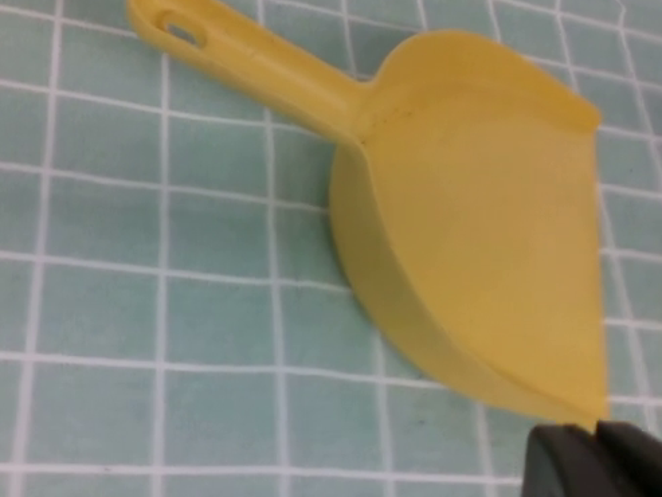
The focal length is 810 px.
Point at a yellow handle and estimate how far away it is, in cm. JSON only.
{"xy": [173, 15], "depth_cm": 32.8}
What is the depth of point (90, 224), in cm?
34.4
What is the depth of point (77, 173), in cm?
35.1
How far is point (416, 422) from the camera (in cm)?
36.3
